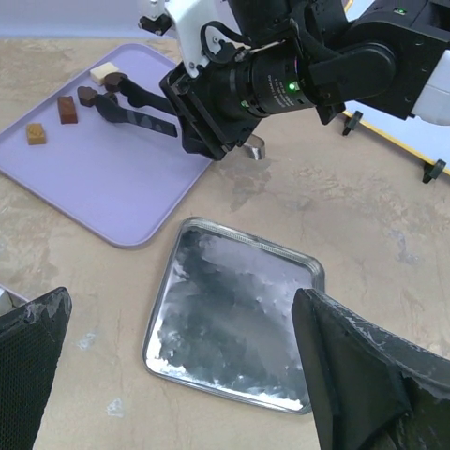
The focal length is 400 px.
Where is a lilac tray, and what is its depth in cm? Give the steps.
Position in the image: (112, 172)
Edge pixels: (31, 110), (169, 213)
Span in pixels = √((169 − 31)² + (213 − 110)²) = 172 px
Real span ≈ 22.0 cm
Depth = focal length × real span ÷ span in pixels = 400 × 22.0 ÷ 172 = 51.2 cm
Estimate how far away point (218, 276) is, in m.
0.458
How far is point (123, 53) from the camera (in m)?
0.606
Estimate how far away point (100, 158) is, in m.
0.502
